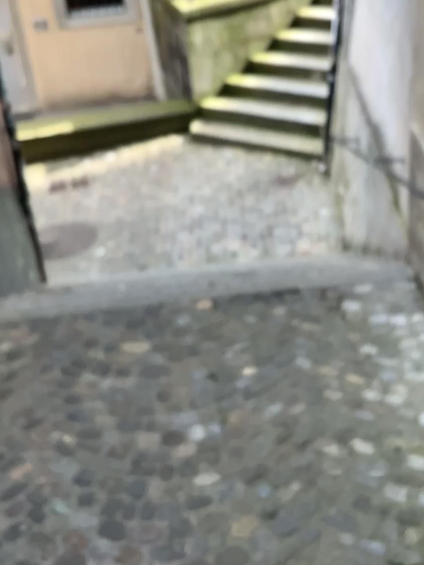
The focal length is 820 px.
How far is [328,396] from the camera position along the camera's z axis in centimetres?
340

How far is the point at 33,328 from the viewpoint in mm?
4060

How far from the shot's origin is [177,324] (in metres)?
3.96

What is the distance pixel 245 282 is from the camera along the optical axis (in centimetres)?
419

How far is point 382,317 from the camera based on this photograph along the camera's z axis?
3839 millimetres

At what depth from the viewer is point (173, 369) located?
3.67 meters

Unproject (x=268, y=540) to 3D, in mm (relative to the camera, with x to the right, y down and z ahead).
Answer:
(188, 849, 2829)

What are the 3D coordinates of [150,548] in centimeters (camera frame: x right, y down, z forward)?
(-20, 88, 286)

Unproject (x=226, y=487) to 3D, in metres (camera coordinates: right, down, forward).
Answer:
(0.05, 0.73, 3.05)

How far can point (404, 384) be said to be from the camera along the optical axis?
3.40 m

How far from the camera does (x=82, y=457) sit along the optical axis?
326 centimetres

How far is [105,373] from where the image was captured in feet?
12.1
